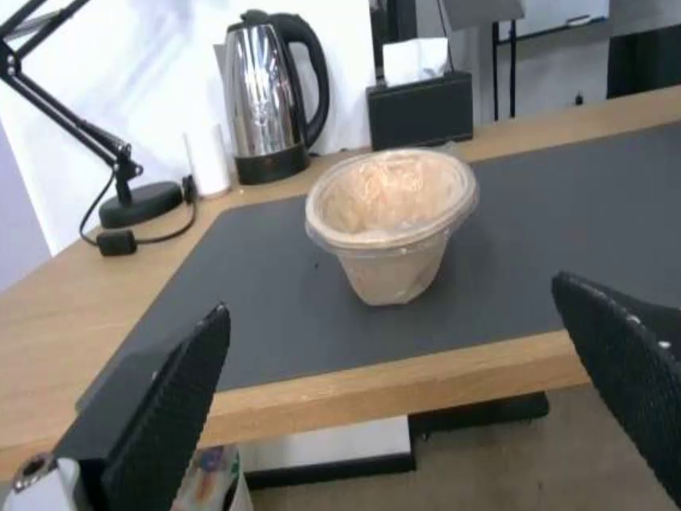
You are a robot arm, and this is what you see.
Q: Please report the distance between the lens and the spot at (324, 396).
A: 261 millimeters
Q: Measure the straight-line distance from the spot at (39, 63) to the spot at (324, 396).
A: 993 millimeters
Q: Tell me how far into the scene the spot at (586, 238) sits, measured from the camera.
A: 359 millimeters
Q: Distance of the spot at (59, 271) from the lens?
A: 577 millimeters
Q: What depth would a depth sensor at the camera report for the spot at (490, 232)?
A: 412 millimeters
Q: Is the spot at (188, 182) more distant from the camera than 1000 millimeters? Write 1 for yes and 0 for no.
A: 0
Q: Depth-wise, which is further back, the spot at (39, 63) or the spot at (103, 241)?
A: the spot at (39, 63)
